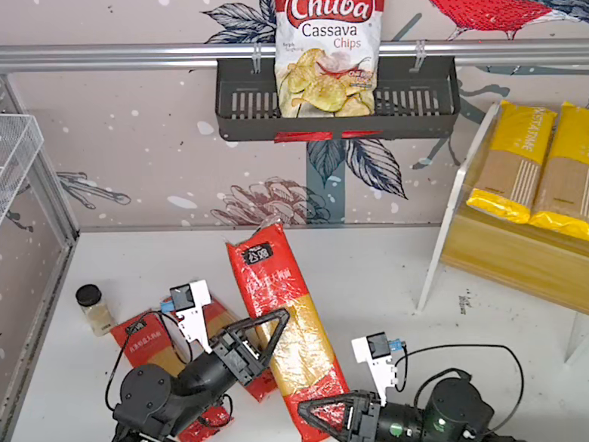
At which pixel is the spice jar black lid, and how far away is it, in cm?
(87, 295), 100.1 cm
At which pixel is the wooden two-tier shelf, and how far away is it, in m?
(525, 256), 0.989 m
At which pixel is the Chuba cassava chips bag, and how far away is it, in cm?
(326, 50), 87.8 cm
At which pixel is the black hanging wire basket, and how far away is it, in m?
(418, 97), 0.962 m
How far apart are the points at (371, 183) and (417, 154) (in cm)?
11.7
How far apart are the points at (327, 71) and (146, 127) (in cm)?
40.8
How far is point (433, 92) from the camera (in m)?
0.957
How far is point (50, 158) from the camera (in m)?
1.131
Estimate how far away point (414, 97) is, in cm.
96.2
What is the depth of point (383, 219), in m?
1.267
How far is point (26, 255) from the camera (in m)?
1.126
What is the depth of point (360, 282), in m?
1.145
